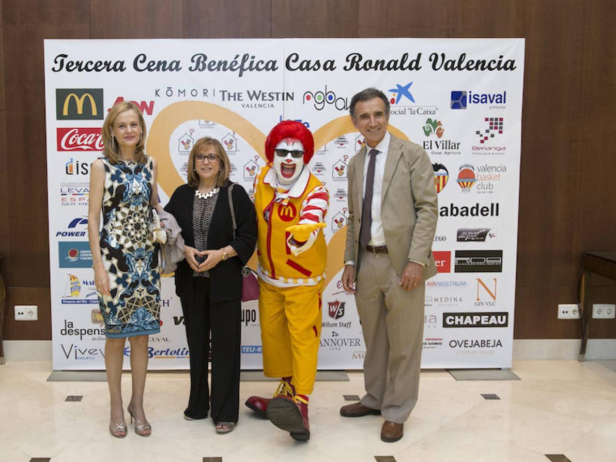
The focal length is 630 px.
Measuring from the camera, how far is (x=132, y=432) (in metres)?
3.36

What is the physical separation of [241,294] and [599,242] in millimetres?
2758

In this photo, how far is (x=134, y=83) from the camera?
13.6ft

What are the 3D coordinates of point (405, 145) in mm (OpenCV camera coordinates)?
(513, -448, 3305)

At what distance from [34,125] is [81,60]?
0.57m

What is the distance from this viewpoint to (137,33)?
165 inches

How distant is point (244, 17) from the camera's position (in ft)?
13.8

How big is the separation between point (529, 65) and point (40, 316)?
152 inches

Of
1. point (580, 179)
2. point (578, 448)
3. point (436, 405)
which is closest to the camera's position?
point (578, 448)

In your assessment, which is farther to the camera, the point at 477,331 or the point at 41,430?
the point at 477,331

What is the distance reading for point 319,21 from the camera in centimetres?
426

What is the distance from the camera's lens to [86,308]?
4.22m

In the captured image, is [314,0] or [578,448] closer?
[578,448]

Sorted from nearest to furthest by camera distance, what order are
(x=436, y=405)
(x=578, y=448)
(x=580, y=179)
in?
(x=578, y=448) → (x=436, y=405) → (x=580, y=179)

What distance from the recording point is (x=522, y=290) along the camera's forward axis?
4583 mm

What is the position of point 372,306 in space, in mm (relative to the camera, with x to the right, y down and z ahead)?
(348, 407, 3406)

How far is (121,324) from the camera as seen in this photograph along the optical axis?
10.4 ft

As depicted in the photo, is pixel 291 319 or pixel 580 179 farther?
pixel 580 179

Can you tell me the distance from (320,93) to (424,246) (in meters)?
1.51

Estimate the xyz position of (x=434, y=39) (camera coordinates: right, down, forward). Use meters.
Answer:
(0.85, -1.29, 4.23)

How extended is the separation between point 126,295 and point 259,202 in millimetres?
837

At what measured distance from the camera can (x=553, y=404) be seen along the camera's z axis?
151 inches

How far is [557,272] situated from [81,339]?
338 cm
